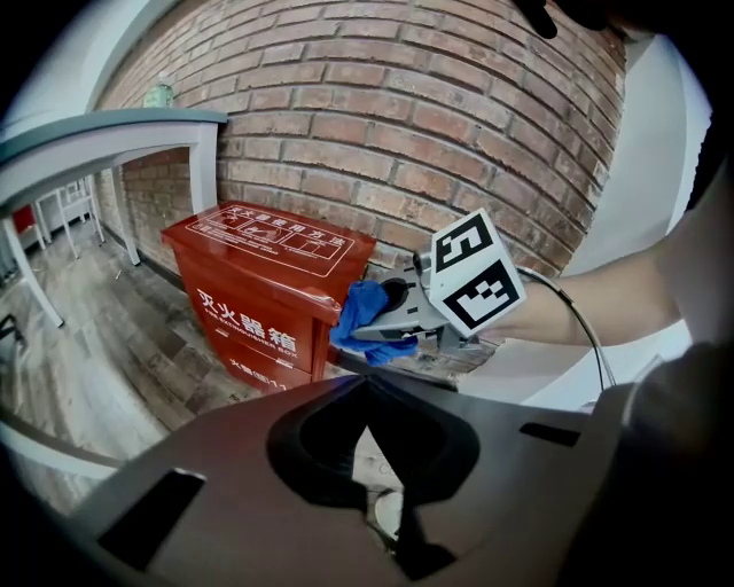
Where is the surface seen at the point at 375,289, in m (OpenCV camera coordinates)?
(0.010, -0.004, 0.202)

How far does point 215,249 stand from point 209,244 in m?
0.018

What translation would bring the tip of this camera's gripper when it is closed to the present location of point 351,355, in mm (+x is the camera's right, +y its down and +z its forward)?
(-65, 182, 511)

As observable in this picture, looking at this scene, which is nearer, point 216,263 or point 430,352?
point 216,263

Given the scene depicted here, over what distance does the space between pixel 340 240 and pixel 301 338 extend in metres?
0.171

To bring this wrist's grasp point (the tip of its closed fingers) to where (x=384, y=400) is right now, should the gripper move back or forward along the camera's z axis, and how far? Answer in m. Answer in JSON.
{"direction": "back", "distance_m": 0.026}

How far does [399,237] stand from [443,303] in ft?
0.881

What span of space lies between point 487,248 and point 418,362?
574 millimetres

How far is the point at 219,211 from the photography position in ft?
0.874

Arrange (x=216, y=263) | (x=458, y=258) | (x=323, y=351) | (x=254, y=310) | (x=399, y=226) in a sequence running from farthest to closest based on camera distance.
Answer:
(x=399, y=226) > (x=323, y=351) > (x=254, y=310) > (x=216, y=263) > (x=458, y=258)

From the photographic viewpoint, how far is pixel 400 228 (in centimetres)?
35.2

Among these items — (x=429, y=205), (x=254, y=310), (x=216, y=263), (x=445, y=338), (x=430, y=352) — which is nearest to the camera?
(x=445, y=338)

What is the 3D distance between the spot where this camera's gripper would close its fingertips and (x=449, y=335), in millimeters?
86

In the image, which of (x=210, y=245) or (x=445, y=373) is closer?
(x=210, y=245)

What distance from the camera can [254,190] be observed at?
35.2cm

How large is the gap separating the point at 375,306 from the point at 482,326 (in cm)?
11.1

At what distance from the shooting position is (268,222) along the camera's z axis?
0.273 metres

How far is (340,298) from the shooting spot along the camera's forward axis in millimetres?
185

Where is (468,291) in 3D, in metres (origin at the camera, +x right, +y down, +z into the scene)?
(0.076, -0.001, 0.119)

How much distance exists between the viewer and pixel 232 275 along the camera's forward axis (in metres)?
0.188

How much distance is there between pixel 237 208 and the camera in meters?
0.290

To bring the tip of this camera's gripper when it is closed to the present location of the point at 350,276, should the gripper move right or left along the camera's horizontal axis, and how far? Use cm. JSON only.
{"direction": "left", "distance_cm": 2.9}

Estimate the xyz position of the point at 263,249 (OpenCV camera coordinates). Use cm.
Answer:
(-14.3, -6.0, 21.6)

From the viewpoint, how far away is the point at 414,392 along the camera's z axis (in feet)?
0.254

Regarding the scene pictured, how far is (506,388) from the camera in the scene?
394 mm

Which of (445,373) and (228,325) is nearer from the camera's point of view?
(228,325)
